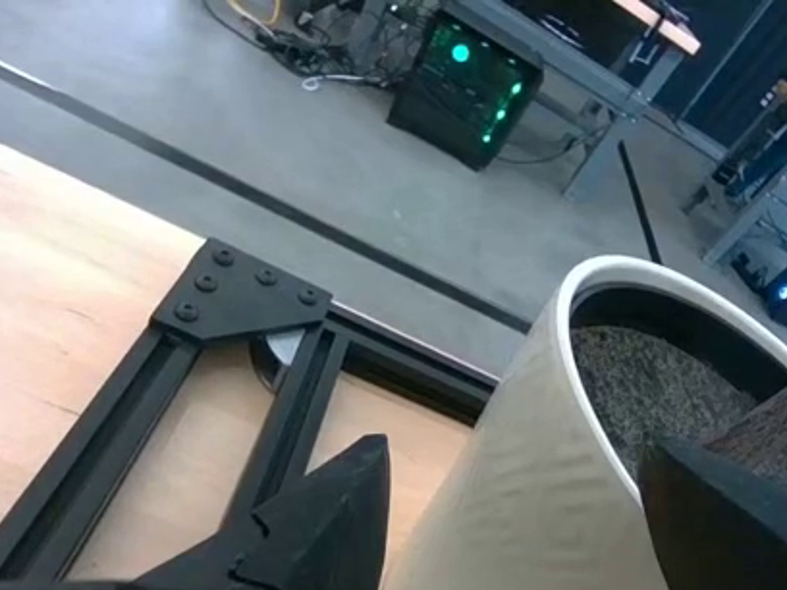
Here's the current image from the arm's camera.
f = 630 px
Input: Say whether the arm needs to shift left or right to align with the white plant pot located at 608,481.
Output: Hmm, right.
